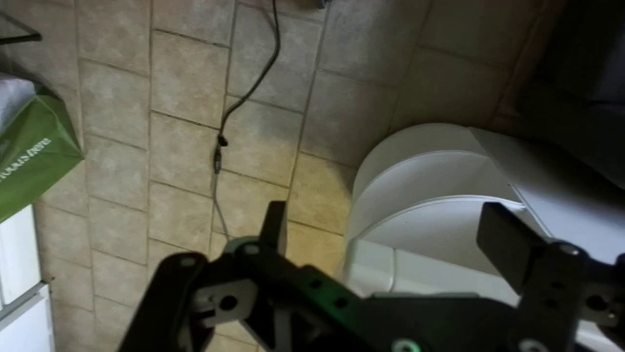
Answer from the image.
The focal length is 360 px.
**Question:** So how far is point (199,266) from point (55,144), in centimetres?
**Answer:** 169.4cm.

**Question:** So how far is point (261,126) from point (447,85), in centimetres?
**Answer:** 66.2cm.

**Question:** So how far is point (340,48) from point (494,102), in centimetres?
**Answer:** 52.8cm.

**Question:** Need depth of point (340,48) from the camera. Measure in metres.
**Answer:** 1.180m.

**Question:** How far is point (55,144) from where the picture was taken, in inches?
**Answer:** 57.1in.

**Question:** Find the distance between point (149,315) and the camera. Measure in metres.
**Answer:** 0.086m.

